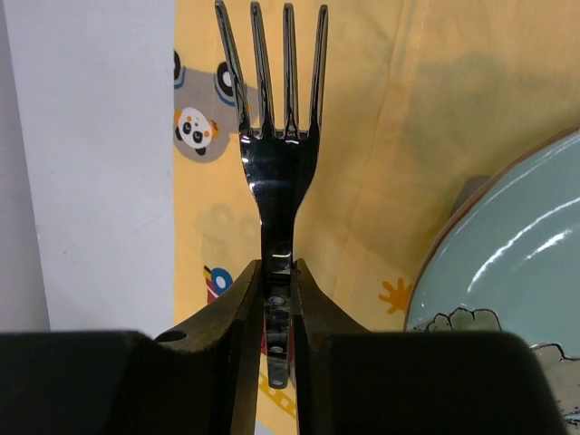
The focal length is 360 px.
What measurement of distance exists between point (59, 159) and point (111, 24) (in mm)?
159

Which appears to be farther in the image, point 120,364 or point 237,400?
point 237,400

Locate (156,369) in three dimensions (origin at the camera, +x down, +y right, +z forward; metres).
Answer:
(0.017, -0.015, 0.040)

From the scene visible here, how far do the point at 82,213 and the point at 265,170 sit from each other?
11.17 inches

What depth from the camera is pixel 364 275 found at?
0.166m

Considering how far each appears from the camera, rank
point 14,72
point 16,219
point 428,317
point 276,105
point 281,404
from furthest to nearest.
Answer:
point 16,219
point 14,72
point 281,404
point 276,105
point 428,317

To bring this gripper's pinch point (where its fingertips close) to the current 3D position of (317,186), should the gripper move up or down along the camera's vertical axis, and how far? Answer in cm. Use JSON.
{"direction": "up", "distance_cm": 3.5}

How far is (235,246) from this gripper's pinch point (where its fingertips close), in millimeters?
72

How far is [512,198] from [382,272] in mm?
65

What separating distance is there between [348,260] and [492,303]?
63mm

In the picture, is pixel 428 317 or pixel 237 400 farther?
pixel 428 317

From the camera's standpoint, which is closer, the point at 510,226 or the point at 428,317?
the point at 510,226

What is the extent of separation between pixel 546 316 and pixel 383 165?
0.079 meters

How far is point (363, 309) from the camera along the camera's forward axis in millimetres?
171

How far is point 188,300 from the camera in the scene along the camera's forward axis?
26.2 cm

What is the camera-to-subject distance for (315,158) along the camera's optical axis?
0.388ft

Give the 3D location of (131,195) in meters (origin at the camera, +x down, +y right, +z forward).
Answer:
(-0.019, -0.122, 0.273)

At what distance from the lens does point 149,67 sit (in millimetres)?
223

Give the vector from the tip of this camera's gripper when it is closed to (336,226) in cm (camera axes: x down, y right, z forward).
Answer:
(-1.6, 2.6, 2.0)

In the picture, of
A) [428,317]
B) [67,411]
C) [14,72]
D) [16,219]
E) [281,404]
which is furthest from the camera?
[16,219]

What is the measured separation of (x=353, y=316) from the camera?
0.573ft

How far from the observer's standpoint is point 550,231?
4.34 inches

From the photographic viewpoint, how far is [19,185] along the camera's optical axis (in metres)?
0.413

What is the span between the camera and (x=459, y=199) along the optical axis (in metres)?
0.134

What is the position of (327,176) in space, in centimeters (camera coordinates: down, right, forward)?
(-2.0, 1.7, 16.6)

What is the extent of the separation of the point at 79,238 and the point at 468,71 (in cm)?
36.4

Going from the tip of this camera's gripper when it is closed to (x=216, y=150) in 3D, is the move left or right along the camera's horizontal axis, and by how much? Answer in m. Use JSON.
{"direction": "left", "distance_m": 0.038}
